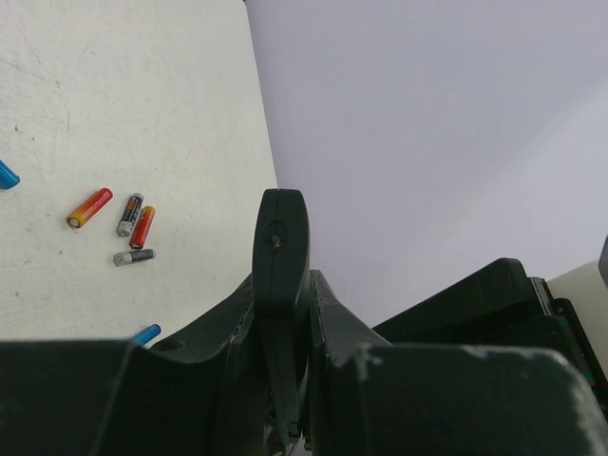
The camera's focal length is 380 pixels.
[INFO] distance camera to point 523,253: 0.743 metres
[INFO] distance camera to point 346,332: 0.083 metres
[INFO] distance camera to point 227,247: 0.503 metres
[INFO] distance camera to point 178,168: 0.410 metres
